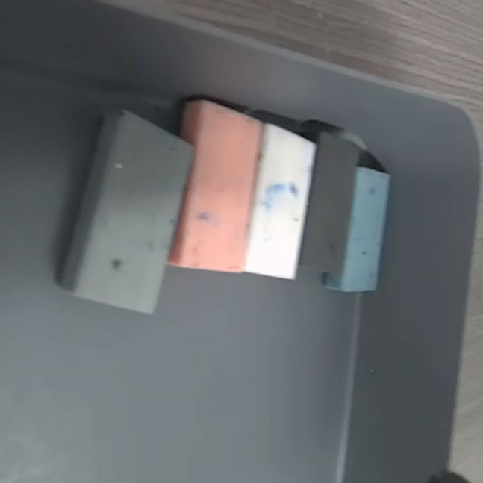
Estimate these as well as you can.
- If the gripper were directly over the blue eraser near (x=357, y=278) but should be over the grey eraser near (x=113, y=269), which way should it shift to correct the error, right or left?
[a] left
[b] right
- a
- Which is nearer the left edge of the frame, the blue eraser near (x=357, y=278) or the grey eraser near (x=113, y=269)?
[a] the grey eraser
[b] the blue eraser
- a
